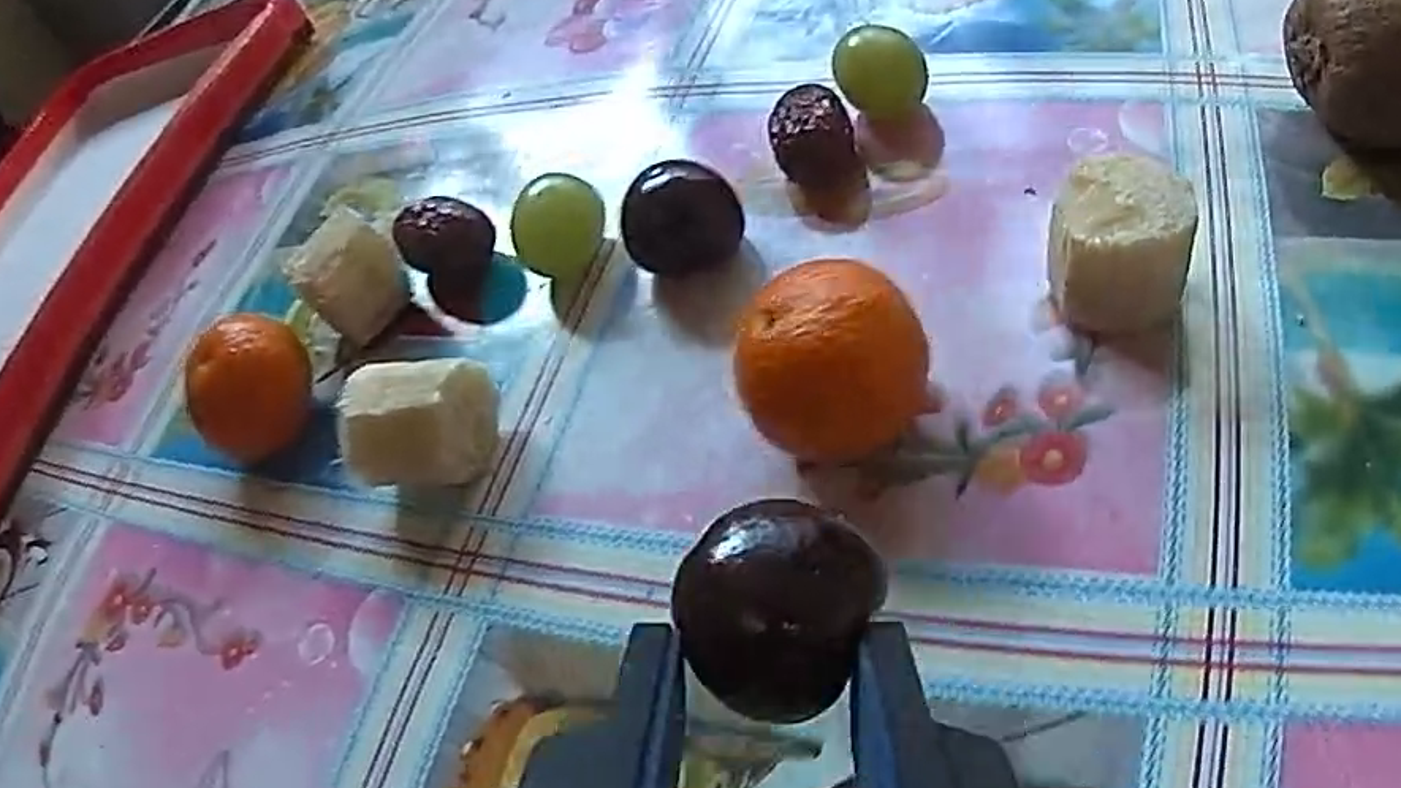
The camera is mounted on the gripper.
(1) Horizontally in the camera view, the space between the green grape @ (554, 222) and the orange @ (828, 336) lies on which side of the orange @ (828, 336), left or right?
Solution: left
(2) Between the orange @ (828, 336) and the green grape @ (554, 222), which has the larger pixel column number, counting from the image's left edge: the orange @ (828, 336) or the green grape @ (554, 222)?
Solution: the orange
